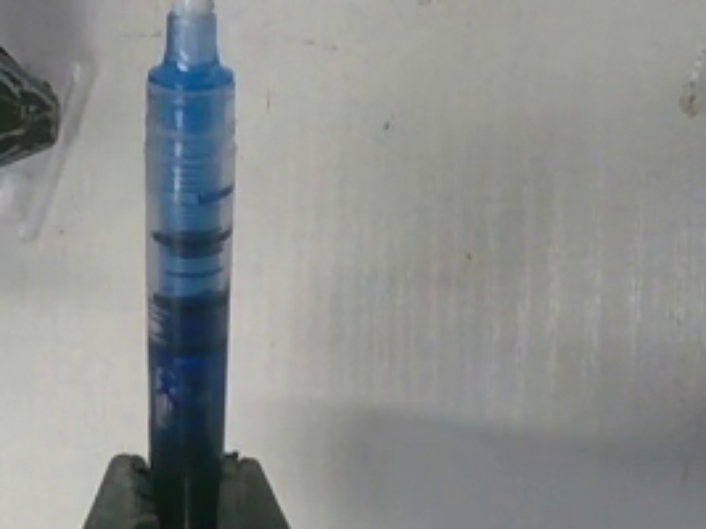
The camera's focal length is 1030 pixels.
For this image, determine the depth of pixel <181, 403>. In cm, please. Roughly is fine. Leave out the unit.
12
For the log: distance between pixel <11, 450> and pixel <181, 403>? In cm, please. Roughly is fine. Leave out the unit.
14
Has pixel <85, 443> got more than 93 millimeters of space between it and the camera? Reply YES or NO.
YES
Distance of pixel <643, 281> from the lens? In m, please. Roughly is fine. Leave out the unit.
0.16
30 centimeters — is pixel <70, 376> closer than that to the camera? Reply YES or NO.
YES
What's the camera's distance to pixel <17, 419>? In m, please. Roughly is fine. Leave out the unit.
0.24
